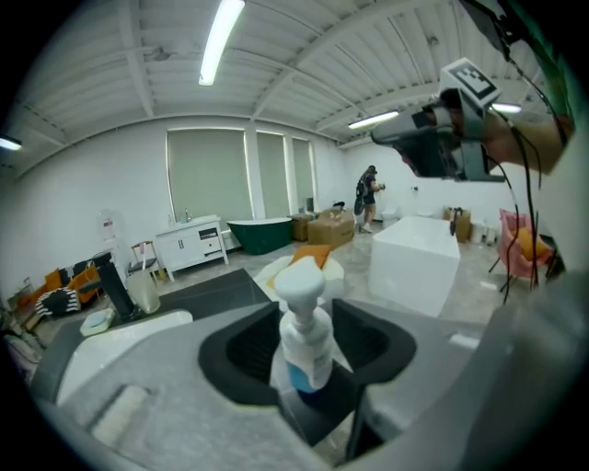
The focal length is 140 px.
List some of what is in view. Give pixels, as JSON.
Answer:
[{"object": "bottle", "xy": [305, 341]}]

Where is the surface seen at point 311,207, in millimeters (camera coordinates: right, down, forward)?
(300, -726, 3874)

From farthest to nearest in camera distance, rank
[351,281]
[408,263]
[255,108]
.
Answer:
[255,108]
[351,281]
[408,263]

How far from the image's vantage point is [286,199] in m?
3.304

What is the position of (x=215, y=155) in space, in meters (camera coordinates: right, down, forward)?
(-1.601, -1.456, 2.178)

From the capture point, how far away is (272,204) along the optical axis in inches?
121.12

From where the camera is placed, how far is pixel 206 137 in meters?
1.988

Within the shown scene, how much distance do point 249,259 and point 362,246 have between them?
1958 mm

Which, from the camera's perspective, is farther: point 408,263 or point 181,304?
point 408,263

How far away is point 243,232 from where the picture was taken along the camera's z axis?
2.118 m

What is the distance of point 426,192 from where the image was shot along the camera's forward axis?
8.850ft

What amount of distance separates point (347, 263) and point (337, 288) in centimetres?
76.7

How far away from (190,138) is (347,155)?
435.8cm

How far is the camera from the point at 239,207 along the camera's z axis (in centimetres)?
265.7

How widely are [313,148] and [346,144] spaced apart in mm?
1181

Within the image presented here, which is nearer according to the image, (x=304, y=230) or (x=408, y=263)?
(x=408, y=263)

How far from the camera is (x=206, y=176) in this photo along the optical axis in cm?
214.5

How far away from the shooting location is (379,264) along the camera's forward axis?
1137 mm
